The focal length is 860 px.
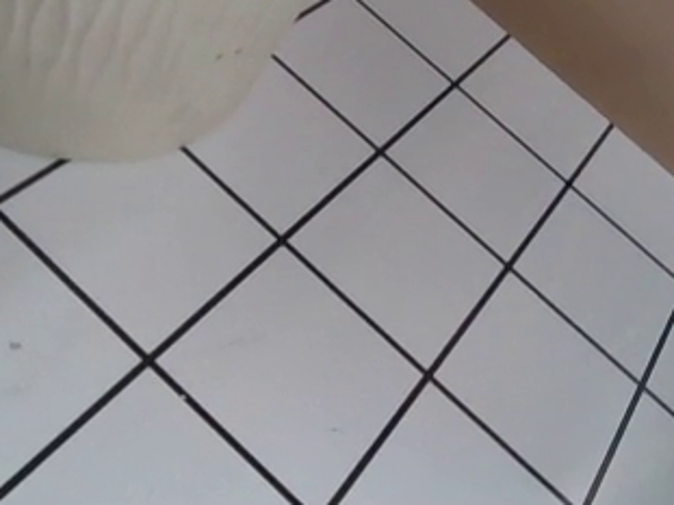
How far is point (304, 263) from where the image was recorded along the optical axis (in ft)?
1.44

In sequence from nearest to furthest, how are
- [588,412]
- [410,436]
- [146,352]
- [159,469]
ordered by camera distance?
[159,469], [146,352], [410,436], [588,412]

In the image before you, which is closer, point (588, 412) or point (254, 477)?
point (254, 477)

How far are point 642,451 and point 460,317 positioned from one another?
12.1 cm

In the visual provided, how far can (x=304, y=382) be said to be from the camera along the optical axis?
0.40 m

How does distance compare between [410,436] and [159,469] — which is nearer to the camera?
[159,469]

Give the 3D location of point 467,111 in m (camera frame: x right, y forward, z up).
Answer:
(0.085, 0.561, 0.093)

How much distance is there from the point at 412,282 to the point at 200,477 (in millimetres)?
161

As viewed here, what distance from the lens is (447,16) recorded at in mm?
610

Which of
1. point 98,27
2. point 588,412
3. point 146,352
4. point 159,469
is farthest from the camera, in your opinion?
point 588,412

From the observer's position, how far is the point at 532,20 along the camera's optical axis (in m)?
0.68

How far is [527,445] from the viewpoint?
1.434 ft

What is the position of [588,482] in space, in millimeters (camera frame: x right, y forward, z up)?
(126, 441, -115)

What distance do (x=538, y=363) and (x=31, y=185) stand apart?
10.90 inches

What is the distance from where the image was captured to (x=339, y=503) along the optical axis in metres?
0.38

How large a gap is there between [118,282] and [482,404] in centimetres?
19.0

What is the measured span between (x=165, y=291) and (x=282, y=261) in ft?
0.21

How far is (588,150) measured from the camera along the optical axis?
0.59m

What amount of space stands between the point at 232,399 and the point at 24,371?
0.09 metres

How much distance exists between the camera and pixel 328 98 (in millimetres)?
511

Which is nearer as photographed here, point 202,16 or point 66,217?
point 202,16

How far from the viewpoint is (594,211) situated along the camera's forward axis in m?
0.56

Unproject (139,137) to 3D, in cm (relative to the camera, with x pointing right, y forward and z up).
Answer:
(-9.4, 40.3, 5.5)
